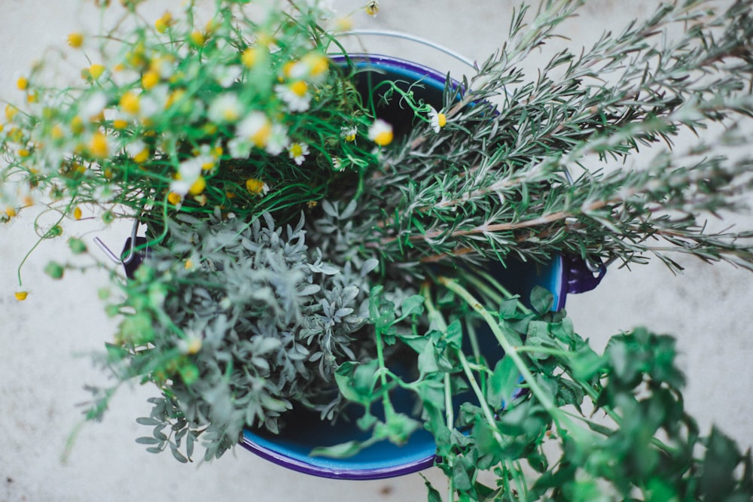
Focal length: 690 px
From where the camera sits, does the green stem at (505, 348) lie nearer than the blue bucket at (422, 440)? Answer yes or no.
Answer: yes
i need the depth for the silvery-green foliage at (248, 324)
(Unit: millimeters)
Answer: about 411 mm
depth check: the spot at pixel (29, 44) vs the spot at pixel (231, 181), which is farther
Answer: the spot at pixel (29, 44)
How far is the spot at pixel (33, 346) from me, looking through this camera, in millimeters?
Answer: about 628 mm
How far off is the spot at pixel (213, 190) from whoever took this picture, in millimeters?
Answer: about 450 mm
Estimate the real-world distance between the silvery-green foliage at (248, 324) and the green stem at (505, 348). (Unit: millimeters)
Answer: about 155 mm
